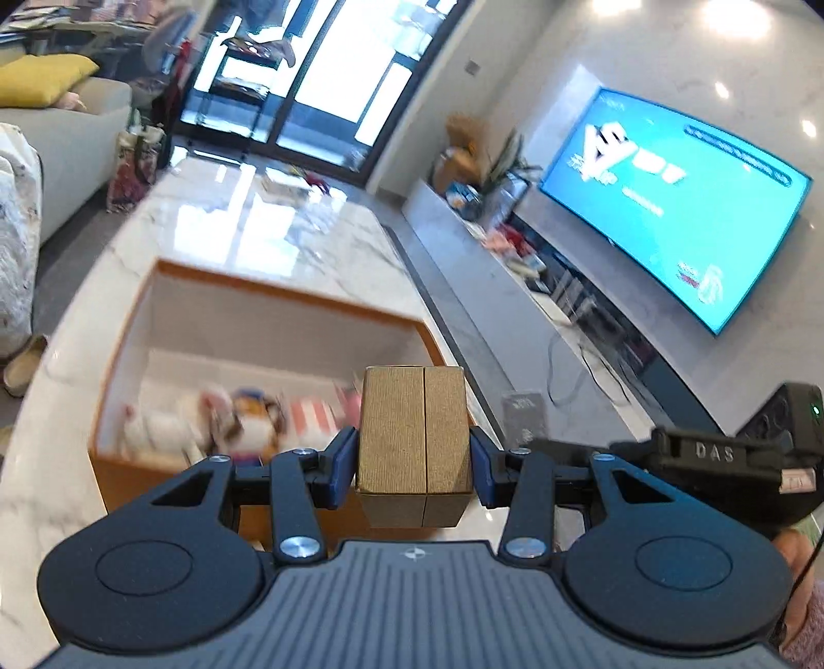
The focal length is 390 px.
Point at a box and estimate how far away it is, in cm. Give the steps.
Pixel: (413, 463)
Edge pixels: (360, 446), (468, 446)
Apparent span = 468 - 360 = 108 px
Actual span ~ 3.7 cm
Distance = focal length * actual span / apparent span = 390 * 3.7 / 108 = 13.4 cm
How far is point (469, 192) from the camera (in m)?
2.222
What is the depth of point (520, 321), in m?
1.581
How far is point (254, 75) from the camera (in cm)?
202.8
